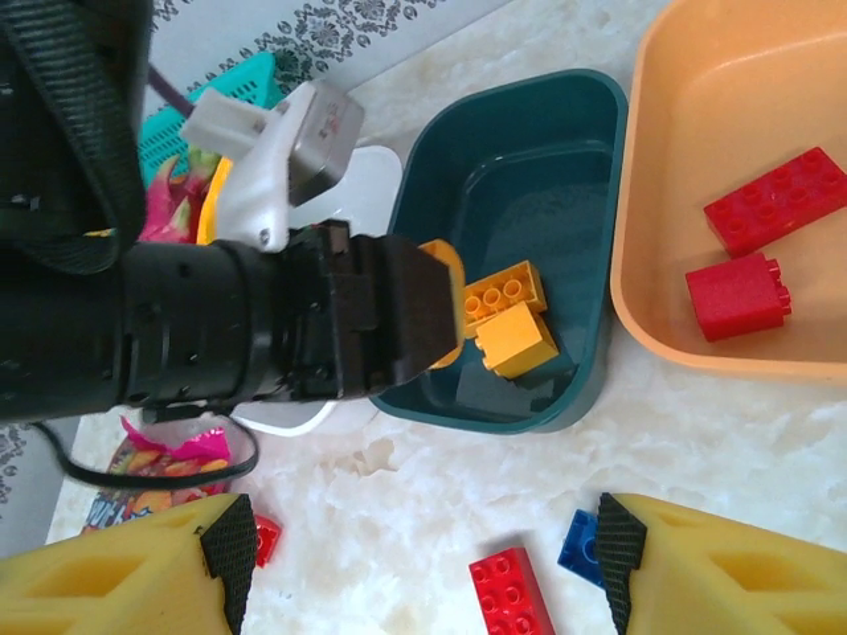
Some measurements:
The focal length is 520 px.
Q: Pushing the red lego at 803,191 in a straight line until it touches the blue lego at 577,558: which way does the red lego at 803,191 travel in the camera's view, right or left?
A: left
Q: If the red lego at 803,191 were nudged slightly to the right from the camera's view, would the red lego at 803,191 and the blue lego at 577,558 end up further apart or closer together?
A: further apart
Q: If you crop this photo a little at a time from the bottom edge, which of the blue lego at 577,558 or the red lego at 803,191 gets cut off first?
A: the blue lego
